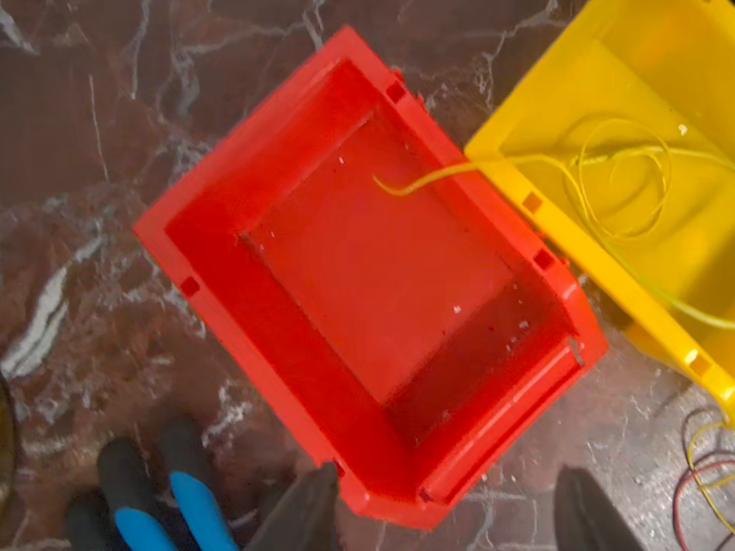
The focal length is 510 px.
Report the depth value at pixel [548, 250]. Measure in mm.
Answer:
198 mm
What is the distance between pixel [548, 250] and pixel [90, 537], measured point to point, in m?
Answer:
0.258 m
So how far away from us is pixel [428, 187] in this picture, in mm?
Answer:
279 mm
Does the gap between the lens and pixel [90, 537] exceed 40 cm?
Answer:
no
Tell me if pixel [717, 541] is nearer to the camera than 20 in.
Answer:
yes
